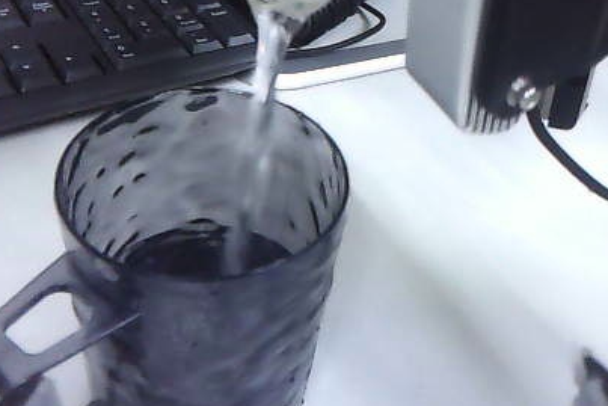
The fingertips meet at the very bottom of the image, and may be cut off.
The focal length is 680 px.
[request] How far in the gripper's pointing direction does the cup lie beyond the fingertips? (Unit: metres)
[reply] 0.057
[request] How much lateral travel brings the tool tip in line with the cup? (Unit: metres)
[reply] 0.037 to the left
